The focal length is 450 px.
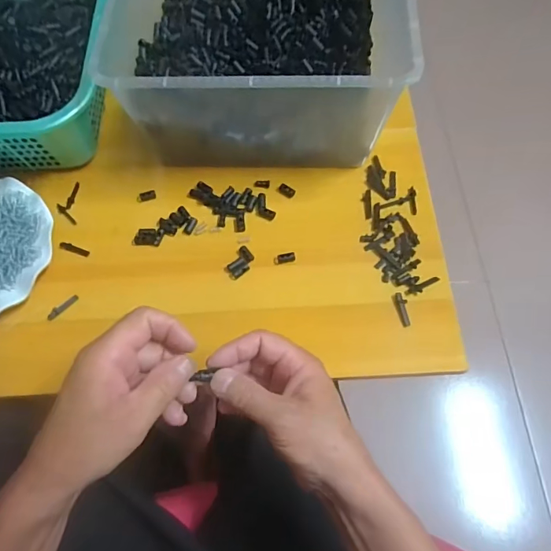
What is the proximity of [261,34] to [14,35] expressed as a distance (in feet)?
0.975

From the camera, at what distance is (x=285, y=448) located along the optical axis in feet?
0.980

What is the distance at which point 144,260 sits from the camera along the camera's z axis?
0.489m

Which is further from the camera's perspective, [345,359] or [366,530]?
[345,359]

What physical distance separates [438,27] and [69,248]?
1.285 m

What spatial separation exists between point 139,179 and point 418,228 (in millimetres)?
327

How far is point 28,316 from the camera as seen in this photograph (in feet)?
1.503

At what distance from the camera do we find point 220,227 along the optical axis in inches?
19.82

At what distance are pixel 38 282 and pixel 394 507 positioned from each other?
15.63 inches

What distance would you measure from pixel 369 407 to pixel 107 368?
1623 mm

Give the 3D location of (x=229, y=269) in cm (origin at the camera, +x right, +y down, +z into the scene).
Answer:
(-4.9, -0.5, 48.0)

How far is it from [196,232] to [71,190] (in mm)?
165

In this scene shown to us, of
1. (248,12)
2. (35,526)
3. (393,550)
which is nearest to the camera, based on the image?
(35,526)

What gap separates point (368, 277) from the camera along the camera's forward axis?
47.1 centimetres

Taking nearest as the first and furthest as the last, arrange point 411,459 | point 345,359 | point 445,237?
point 345,359 → point 445,237 → point 411,459

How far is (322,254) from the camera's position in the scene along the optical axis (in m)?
0.486

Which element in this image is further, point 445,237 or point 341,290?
point 445,237

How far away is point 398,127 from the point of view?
556 mm

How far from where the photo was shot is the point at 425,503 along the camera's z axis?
5.255 feet

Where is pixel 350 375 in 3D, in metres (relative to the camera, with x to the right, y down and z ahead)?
(0.076, 0.102, 0.453)

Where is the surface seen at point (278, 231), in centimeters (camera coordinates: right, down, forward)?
(0.3, -4.7, 50.0)

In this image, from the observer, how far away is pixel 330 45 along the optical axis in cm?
56.5

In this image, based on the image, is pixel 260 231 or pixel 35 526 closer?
pixel 35 526
